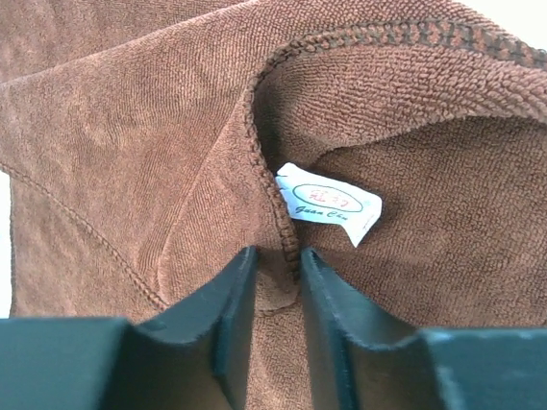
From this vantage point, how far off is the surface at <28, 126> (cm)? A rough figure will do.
21 centimeters
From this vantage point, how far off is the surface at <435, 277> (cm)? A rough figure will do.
13 centimeters
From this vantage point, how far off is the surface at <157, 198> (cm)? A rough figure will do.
18 centimeters
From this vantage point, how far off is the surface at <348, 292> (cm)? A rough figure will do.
10 centimeters
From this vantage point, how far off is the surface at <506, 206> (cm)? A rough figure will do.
12 centimeters
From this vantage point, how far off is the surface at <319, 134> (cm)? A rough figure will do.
11 centimeters
